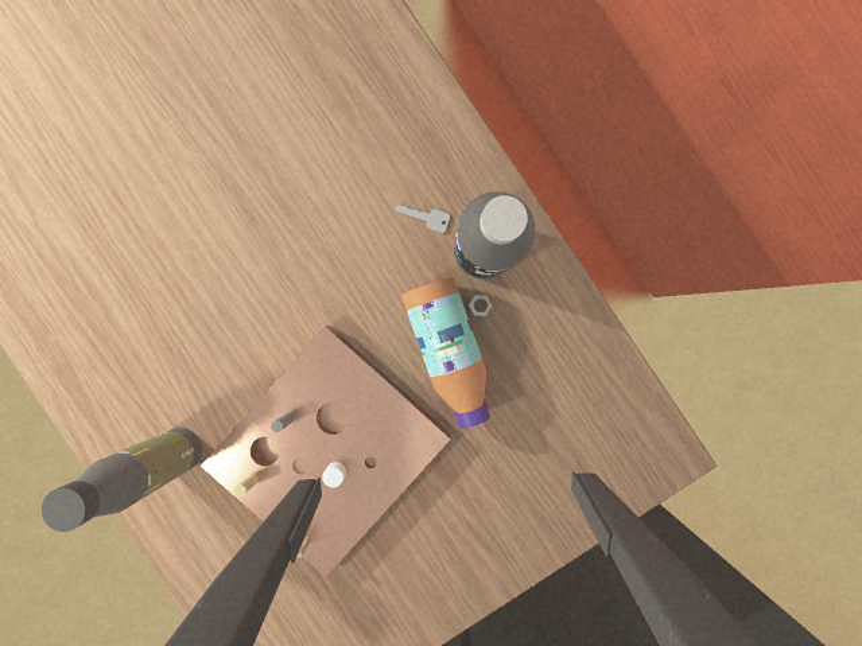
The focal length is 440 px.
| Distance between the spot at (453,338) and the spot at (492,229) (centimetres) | 11.4 |
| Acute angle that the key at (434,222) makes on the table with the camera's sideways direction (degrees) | 19 |
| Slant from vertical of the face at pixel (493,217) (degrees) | 90 |
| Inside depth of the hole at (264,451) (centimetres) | 1.5 |
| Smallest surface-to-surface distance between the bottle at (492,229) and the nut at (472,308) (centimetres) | 1.6 |
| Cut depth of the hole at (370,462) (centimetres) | 0.8 |
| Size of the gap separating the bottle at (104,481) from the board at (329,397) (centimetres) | 1.0 |
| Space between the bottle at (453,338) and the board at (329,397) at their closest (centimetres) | 1.5 |
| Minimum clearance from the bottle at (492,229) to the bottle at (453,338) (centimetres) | 1.3 |
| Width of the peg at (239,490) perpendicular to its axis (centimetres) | 1.1 |
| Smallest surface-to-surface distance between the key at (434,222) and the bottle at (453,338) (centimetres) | 4.7 |
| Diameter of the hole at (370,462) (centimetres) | 1.1 |
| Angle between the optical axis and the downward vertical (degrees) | 2 |
